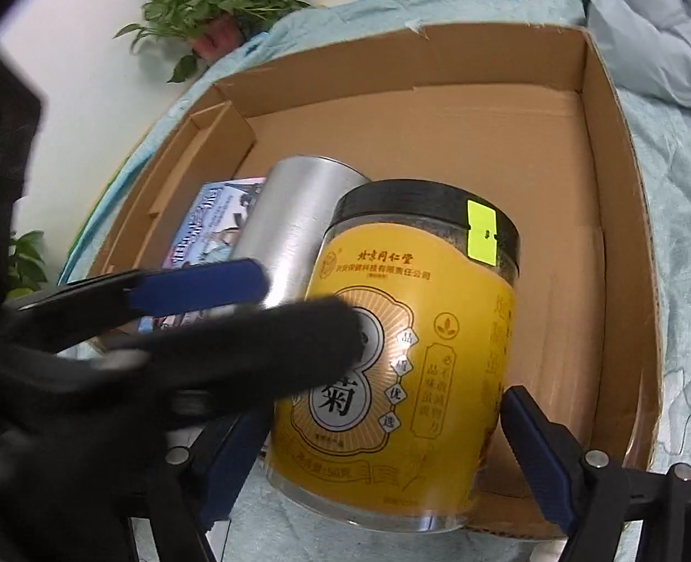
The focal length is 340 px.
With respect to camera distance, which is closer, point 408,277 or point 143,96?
point 408,277

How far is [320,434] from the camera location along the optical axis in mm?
92

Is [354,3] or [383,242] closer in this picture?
[383,242]

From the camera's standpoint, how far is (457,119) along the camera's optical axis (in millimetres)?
272

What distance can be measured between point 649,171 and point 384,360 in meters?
0.280

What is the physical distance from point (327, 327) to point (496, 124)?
269 millimetres

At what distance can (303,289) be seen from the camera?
0.162 m

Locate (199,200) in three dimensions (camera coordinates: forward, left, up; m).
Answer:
(0.310, 0.148, 0.080)

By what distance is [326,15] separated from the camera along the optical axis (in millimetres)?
612

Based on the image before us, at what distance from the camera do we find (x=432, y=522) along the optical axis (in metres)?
0.082

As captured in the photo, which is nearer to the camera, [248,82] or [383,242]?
[383,242]

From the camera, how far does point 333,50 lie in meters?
0.311

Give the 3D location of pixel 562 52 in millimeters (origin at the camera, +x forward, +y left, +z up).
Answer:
(207, -187, 213)

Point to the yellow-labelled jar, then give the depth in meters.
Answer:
(411, 353), 0.092 meters

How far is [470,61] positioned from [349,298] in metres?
0.300

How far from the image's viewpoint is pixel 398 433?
87mm

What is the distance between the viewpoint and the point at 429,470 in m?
0.085

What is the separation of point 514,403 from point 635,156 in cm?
14.8
